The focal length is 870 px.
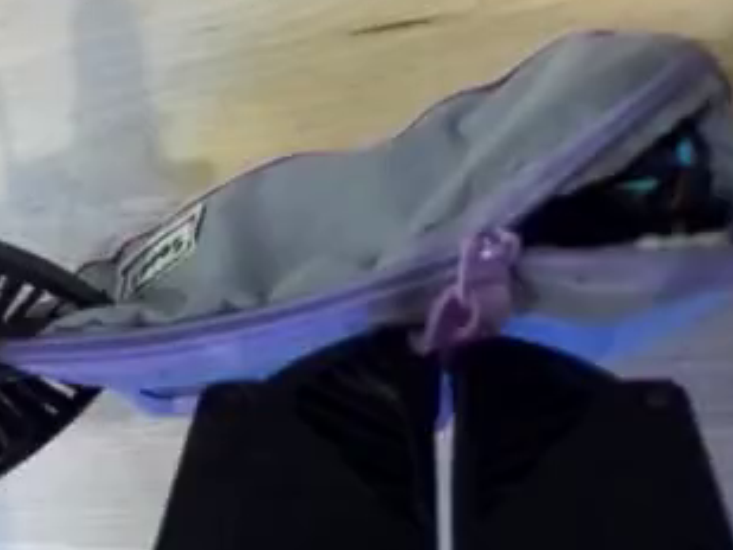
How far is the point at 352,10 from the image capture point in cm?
29.3

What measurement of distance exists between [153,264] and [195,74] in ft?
0.316

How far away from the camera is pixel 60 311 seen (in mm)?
249

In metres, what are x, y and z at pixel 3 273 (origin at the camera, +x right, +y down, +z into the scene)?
(-0.095, 0.000, 0.237)

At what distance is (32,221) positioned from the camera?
0.362 m

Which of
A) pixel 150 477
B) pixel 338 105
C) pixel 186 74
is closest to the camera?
pixel 338 105

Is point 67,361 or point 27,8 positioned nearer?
point 67,361

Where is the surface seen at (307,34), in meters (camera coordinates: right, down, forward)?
(-0.020, -0.083, 0.301)

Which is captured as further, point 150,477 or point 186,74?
point 150,477

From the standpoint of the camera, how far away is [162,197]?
33.4 cm

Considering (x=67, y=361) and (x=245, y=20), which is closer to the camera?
(x=67, y=361)

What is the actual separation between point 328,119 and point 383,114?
21 millimetres

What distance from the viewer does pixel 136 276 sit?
25.8cm

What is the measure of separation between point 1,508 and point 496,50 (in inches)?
11.20

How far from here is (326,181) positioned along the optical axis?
23.8 cm

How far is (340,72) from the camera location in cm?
29.7

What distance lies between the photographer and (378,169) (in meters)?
0.231

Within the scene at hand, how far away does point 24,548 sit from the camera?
1.253ft

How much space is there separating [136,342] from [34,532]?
19.4 cm

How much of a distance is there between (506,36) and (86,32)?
167mm

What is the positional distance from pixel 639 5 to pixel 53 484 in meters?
0.294

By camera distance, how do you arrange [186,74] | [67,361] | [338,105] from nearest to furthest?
[67,361] → [338,105] → [186,74]

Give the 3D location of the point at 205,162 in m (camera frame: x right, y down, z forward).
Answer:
(-0.059, -0.041, 0.324)
